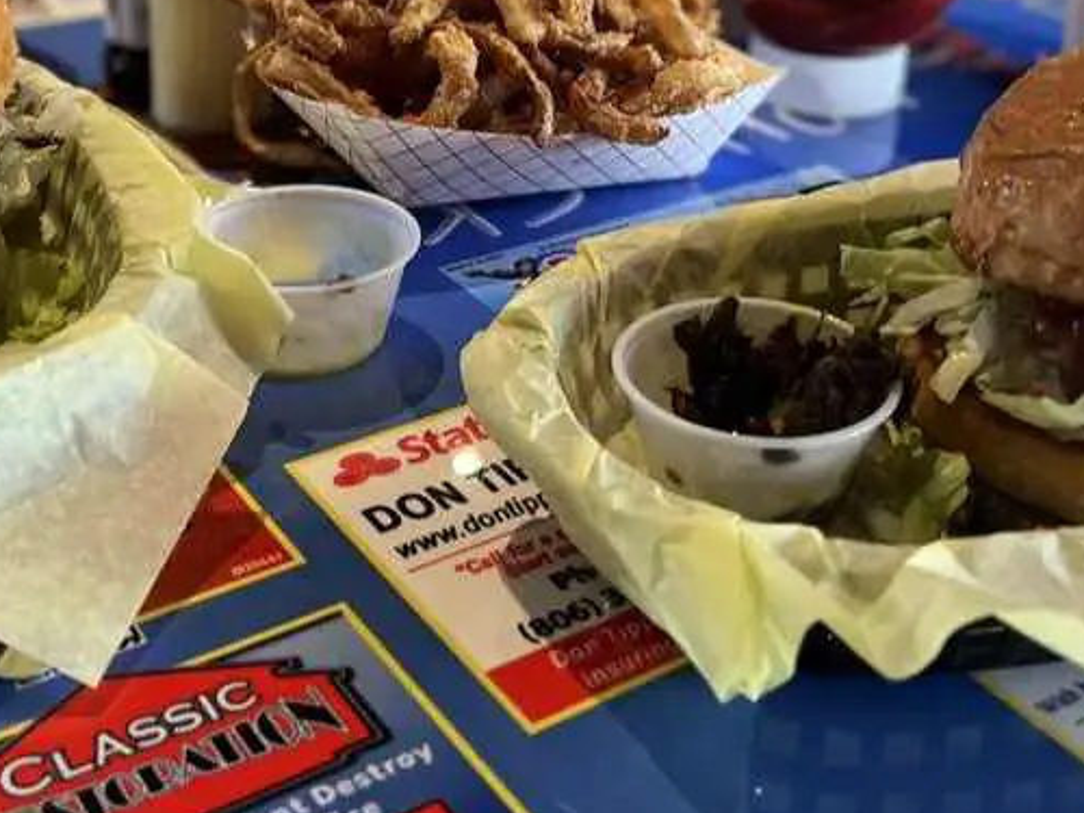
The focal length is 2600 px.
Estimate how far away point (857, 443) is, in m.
0.534
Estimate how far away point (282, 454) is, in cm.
58.1
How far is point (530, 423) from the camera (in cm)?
52.1
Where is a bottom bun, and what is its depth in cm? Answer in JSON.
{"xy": [1082, 469], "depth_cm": 54.1}
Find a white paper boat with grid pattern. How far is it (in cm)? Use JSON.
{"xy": [519, 159], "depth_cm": 69.7}
